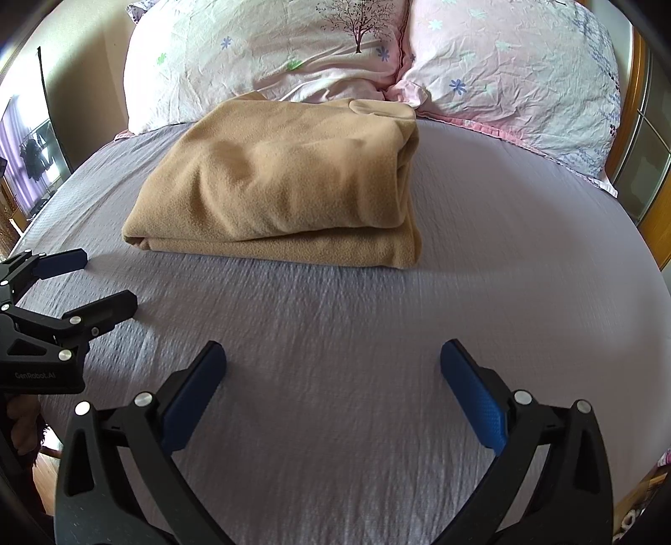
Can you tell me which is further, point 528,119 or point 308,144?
point 528,119

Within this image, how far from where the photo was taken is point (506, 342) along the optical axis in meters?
0.12

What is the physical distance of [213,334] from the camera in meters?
0.12

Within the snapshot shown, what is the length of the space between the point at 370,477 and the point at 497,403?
5.9 cm

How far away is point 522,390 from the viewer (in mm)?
65

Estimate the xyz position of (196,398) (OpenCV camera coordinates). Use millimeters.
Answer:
(-52, 47, 79)

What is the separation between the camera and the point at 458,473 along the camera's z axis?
3.07 inches

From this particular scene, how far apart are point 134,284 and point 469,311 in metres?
0.22

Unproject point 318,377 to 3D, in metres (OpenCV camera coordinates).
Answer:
(-0.008, 0.046, 0.109)

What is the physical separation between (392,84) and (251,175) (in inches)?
13.72

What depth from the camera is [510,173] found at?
0.24 m

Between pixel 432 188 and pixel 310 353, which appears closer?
pixel 310 353

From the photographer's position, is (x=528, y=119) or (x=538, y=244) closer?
(x=538, y=244)

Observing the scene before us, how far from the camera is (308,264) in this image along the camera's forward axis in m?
0.15

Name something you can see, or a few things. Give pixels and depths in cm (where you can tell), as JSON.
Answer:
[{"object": "garment", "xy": [284, 180], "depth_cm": 10.9}, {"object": "pillows", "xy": [272, 46]}]

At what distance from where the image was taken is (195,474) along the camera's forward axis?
0.08 m

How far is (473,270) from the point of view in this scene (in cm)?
14.7
